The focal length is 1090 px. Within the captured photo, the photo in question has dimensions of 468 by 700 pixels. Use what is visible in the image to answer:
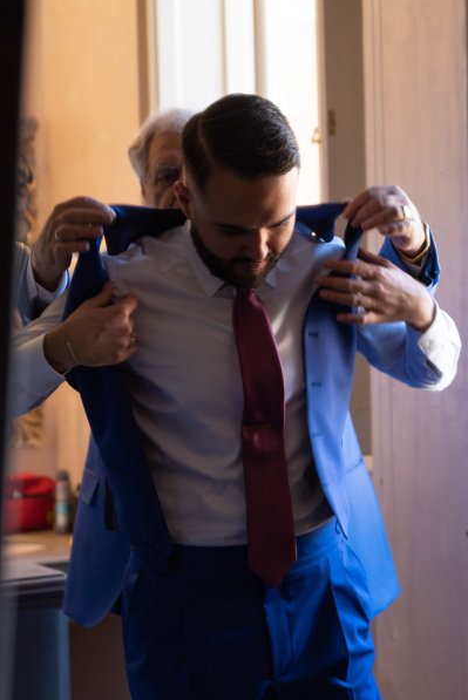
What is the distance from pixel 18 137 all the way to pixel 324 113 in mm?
2780

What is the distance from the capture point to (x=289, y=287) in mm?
1769

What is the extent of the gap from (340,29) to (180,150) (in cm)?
106

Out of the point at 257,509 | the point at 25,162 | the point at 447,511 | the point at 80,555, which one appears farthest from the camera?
the point at 447,511

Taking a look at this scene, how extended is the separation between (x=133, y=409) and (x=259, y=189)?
0.41 m

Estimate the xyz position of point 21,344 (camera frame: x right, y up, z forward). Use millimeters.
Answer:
(-332, 9, 1699)

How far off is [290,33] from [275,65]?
0.14 m

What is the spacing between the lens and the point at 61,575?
2784 mm

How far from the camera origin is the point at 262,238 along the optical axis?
1.59 m

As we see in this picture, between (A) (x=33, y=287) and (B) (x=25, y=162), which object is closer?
(B) (x=25, y=162)

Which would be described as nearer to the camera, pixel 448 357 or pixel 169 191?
pixel 448 357

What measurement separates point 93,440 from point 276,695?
0.58 meters

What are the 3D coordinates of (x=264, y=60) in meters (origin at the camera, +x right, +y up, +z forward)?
(0.11, 1.09, 4.07)

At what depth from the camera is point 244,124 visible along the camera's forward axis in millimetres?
1617

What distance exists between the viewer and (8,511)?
1.41 ft

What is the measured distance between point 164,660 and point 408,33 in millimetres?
1504

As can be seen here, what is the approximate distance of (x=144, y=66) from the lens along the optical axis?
178 inches

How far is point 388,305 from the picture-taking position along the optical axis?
1.61m

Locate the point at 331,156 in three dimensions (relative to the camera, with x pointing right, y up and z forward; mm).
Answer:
(282, 560, 3144)

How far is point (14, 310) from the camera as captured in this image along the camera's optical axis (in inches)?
17.6

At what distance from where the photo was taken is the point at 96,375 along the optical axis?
1.71 meters

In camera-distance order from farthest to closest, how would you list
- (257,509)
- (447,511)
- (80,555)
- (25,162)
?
(447,511) → (80,555) → (257,509) → (25,162)
